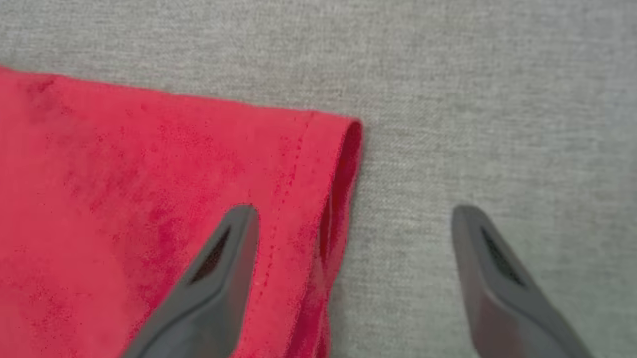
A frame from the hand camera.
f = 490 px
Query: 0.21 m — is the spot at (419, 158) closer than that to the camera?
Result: yes
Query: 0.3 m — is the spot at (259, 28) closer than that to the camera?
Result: yes
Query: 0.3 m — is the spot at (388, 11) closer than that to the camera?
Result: yes
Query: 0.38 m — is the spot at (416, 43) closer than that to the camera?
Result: yes
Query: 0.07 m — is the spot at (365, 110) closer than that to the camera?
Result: no
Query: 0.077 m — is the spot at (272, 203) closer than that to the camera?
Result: no
